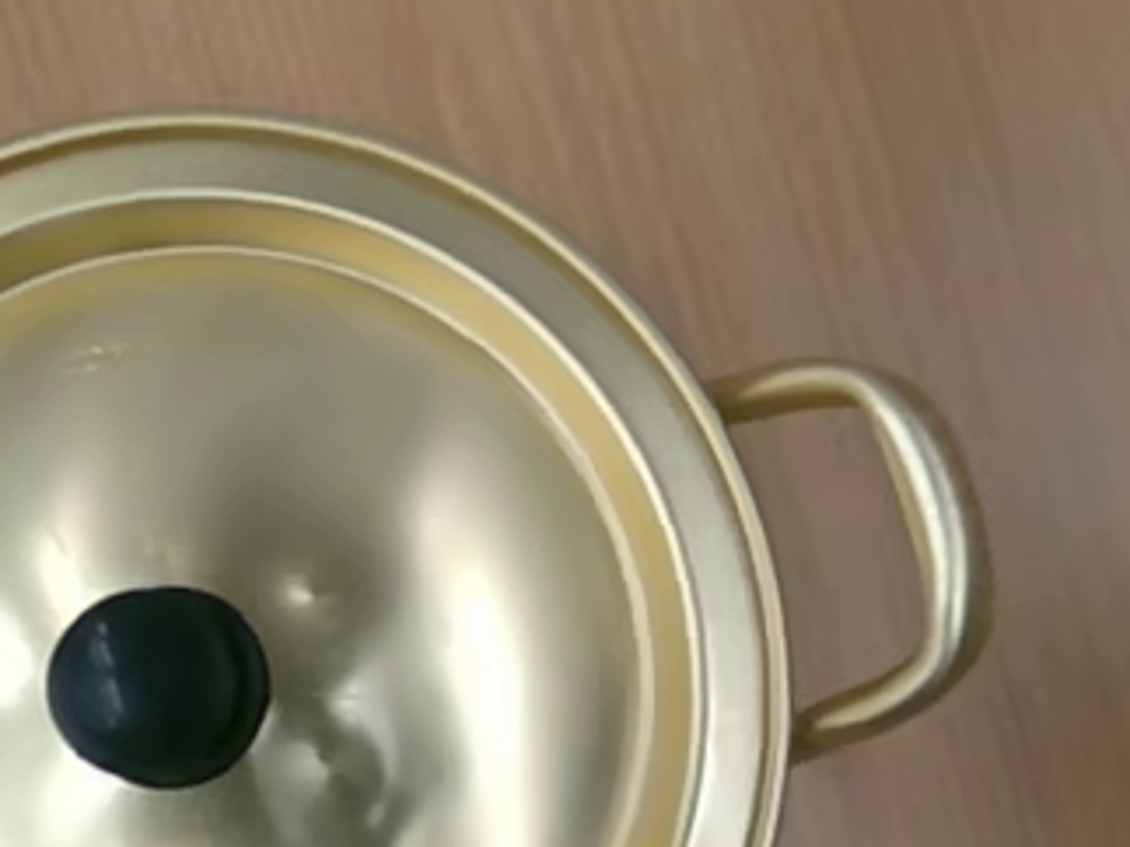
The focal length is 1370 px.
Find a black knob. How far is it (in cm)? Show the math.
Location: (159, 677)
Endpoints: (47, 687), (267, 687)
Span in the image = 267 - 47 = 220 px
Actual span: about 2.9 cm
Depth = focal length * actual span / span in the image = 1370 * 2.9 / 220 = 18.1 cm
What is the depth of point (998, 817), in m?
0.260
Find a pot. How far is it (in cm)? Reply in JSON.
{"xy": [1, 624], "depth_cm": 20.4}
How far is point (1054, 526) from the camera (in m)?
0.267
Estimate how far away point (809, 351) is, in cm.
27.2
